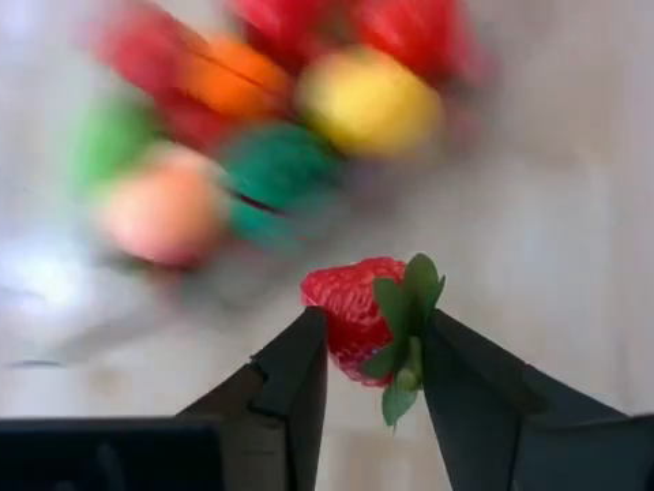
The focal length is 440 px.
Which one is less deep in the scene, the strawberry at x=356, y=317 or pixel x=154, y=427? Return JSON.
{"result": "pixel x=154, y=427"}
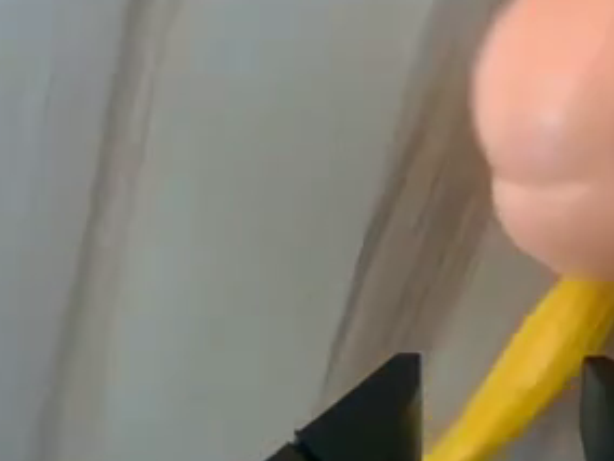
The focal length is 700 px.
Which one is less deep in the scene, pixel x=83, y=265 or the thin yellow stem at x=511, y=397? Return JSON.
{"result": "thin yellow stem at x=511, y=397"}
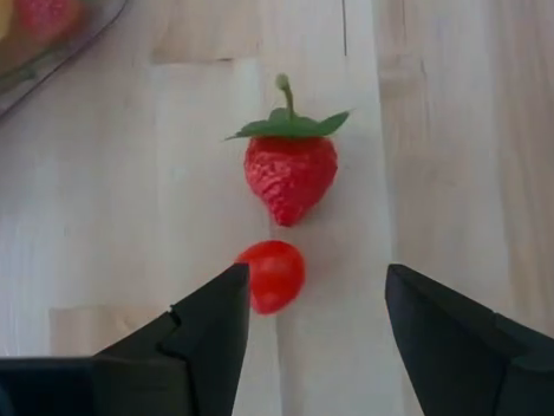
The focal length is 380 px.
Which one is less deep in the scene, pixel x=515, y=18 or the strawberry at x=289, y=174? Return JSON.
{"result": "strawberry at x=289, y=174"}
